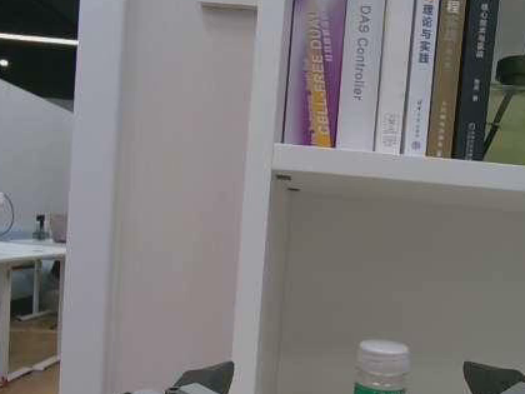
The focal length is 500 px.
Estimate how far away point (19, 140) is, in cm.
448.2
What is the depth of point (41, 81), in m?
5.319
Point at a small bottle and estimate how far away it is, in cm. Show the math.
Location: (379, 378)
Edges: (356, 375), (405, 381)
Size in the image = √((405 - 356)² + (381 - 375)²) = 49 px
True size ≈ 3.6 cm
Depth = focal length · true size / size in the image = 500 · 3.6 / 49 = 36.7 cm
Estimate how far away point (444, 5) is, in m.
0.382
